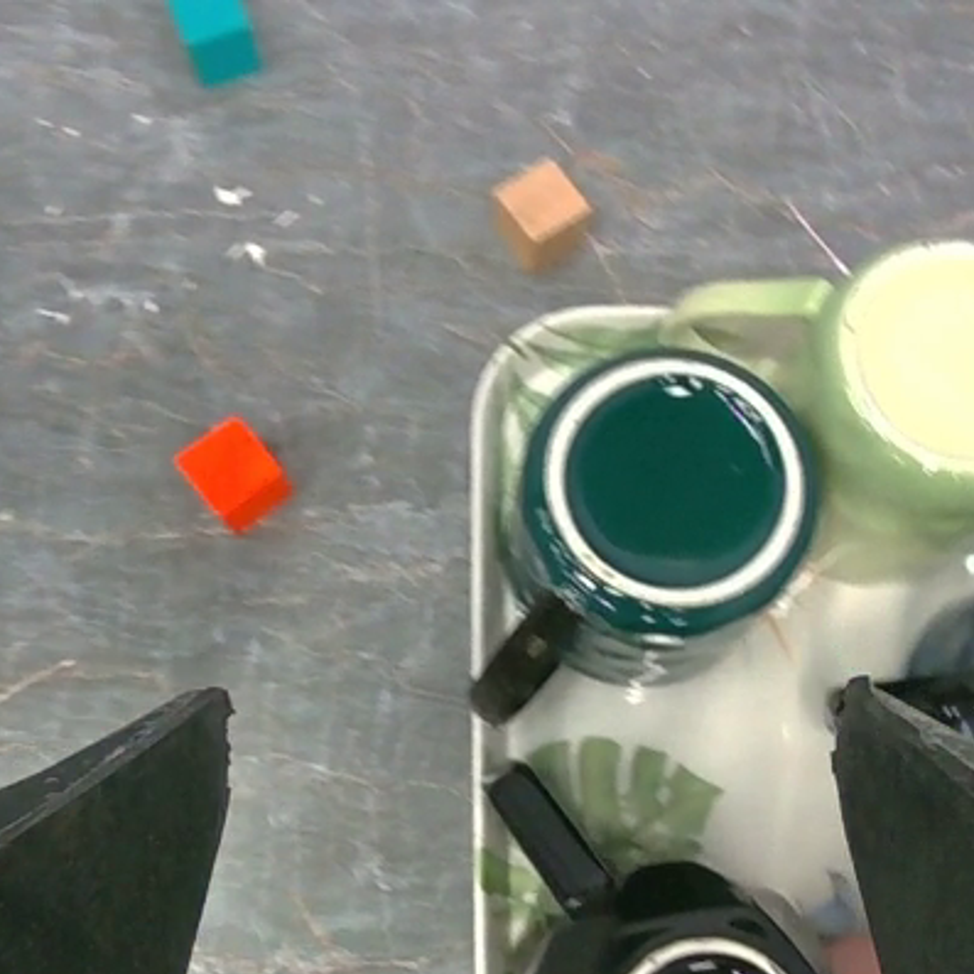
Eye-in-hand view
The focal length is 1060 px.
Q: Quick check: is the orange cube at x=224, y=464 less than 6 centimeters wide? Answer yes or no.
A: yes
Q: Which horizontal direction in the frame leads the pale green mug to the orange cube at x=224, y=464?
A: left
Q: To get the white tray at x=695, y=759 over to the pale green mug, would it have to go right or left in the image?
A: right
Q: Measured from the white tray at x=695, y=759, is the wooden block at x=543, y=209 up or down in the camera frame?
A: up
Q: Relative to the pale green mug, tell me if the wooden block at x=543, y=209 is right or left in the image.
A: left
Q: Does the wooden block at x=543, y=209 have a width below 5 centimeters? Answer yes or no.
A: yes
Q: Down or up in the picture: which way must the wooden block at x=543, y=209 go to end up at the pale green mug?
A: down
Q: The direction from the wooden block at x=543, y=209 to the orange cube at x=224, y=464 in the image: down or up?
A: down
